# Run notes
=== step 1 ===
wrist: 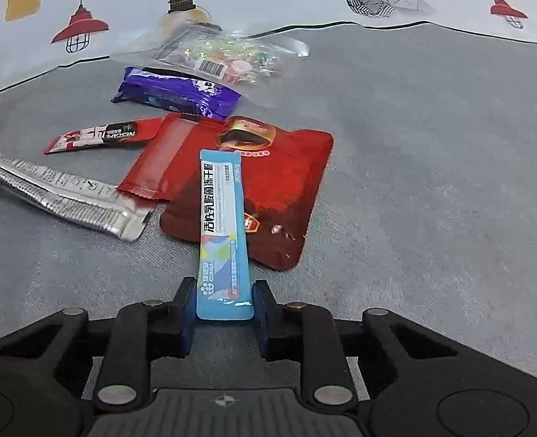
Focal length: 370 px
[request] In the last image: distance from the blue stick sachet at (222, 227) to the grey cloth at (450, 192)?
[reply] 14.7 centimetres
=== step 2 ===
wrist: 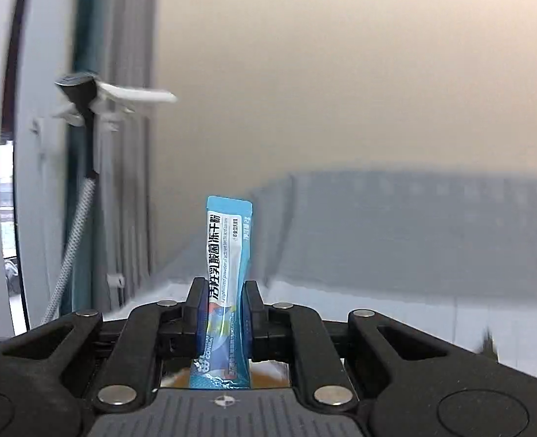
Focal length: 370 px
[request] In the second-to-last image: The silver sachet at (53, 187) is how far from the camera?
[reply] 20.6 centimetres
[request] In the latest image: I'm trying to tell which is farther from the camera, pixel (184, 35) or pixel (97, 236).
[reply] Pixel (184, 35)
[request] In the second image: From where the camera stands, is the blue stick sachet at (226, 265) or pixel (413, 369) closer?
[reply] Pixel (413, 369)
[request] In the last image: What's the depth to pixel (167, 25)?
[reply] 109.6 centimetres
